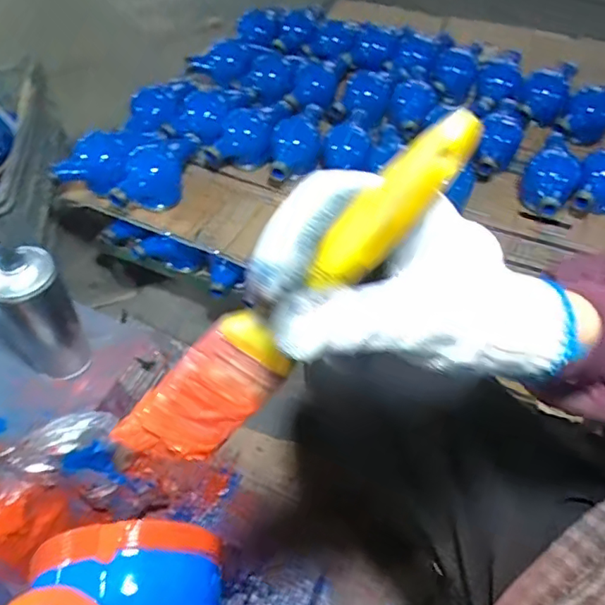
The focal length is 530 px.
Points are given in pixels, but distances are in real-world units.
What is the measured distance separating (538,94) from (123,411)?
3.099 ft

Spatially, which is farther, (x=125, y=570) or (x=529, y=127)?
(x=529, y=127)

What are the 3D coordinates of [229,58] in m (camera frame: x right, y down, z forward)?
(-0.144, -0.480, 1.046)

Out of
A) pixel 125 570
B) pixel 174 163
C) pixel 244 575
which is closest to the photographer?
pixel 125 570

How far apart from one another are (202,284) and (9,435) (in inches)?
16.87

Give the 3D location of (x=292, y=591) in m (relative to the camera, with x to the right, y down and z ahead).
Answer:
(-0.014, 0.383, 0.714)

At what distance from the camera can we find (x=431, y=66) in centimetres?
108.5

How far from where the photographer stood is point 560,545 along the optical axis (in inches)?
16.78

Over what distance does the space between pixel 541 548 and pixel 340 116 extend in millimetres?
775

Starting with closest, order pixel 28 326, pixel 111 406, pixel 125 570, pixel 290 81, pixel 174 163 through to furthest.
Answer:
1. pixel 125 570
2. pixel 28 326
3. pixel 111 406
4. pixel 174 163
5. pixel 290 81

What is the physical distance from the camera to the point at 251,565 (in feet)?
2.373

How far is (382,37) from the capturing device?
3.632ft

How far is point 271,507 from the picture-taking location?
0.787 m

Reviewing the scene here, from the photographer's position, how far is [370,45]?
1.105 metres

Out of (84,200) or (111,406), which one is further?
(84,200)

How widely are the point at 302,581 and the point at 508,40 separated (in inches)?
69.89

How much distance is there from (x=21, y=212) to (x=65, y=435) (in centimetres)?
47.7

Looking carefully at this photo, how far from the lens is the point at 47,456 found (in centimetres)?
54.5

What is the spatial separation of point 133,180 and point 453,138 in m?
0.721

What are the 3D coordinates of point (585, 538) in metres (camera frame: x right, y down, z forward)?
(0.223, 0.186, 0.424)

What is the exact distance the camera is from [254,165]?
36.41 inches

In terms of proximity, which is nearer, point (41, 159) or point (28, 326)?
point (28, 326)

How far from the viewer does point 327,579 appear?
0.727 meters
